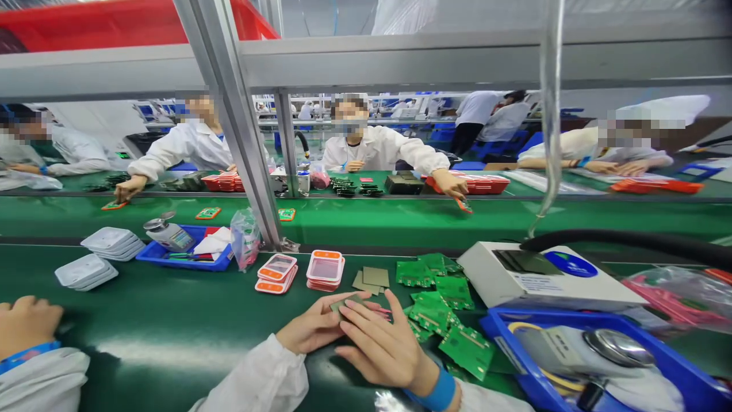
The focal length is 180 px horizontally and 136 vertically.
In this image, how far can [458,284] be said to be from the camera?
0.45 meters

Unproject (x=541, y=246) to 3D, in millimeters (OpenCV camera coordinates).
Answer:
(324, 104, 468)

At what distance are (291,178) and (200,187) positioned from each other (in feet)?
1.62

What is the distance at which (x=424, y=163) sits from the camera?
82.3 cm

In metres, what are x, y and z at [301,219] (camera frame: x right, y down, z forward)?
(-0.327, 0.093, 0.891)

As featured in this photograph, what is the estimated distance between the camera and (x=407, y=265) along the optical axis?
482 mm

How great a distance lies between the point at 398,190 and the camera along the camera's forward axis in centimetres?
84.9

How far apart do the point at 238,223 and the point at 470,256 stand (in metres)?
0.50

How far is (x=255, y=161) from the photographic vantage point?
0.25 metres

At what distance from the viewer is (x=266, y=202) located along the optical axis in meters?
0.31

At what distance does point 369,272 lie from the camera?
435mm

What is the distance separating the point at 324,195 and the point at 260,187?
1.578 feet

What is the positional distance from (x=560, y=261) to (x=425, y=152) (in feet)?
2.05

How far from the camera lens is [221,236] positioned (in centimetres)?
37.4

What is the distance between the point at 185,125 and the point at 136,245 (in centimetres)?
87.2

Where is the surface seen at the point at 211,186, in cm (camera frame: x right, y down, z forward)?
(-69.6, -11.8, 68.6)

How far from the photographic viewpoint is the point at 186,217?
2.461 feet

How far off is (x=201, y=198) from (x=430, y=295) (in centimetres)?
99.5
